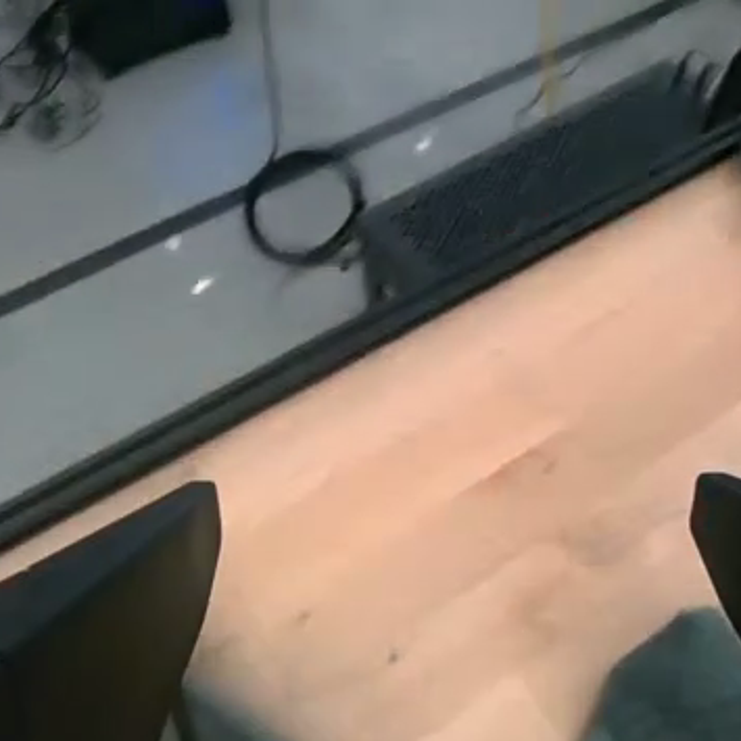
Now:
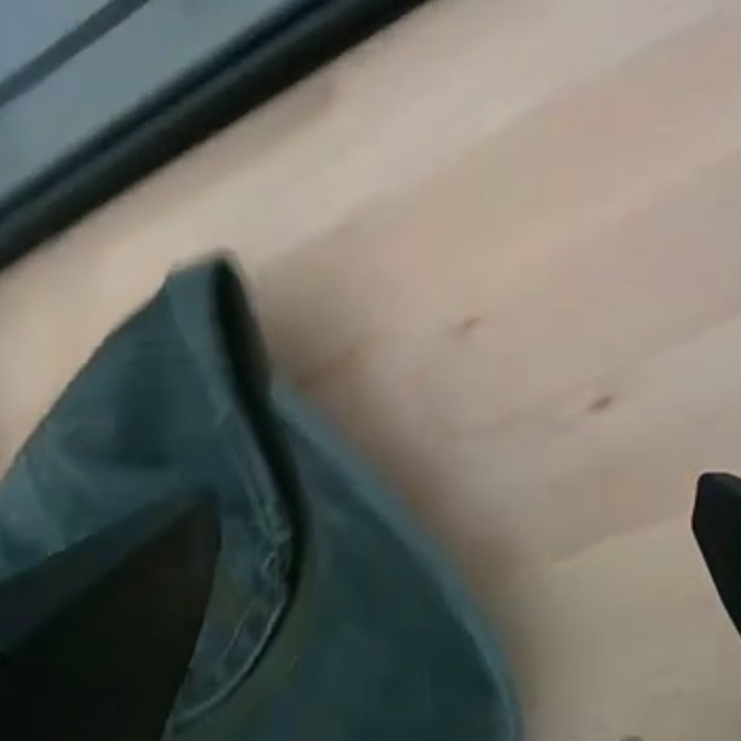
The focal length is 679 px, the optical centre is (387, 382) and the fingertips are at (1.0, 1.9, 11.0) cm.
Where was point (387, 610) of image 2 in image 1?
out of view
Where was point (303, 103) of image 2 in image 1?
[175, 475]
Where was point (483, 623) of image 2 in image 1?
out of view
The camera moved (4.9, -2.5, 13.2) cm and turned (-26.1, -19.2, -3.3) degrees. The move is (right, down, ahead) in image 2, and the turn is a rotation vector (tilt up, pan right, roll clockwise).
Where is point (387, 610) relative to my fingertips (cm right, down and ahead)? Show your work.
In image 1: out of view, so can't triangulate
Estimated depth ≈ 21.0 cm
Right of the camera = (x − centre x) × depth / focal length = (387 − 387) × 21.0 / 679 = 0.0 cm
Down from the camera = (y − centre y) × depth / focal length = (610 − 382) × 21.0 / 679 = 7.1 cm
From the fingertips = (right, down, depth) − fingertips = (0.0, 7.1, 21.0) − (1.0, 1.9, 11.0) = (-1.0, 5.2, 10.0) cm
Would closing now pinch that exact spot? no
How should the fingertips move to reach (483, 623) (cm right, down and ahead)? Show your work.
In image 1: out of view, so can't triangulate
Estimated depth ≈ 20.5 cm
Right of the camera = (x − centre x) × depth / focal length = (483 − 387) × 20.5 / 679 = 2.9 cm
Down from the camera = (y − centre y) × depth / focal length = (623 − 382) × 20.5 / 679 = 7.3 cm
From the fingertips = (right, down, depth) − fingertips = (2.9, 7.3, 20.5) − (1.0, 1.9, 11.0) = (1.9, 5.4, 9.5) cm
Would closing now pinch that exact spot? no
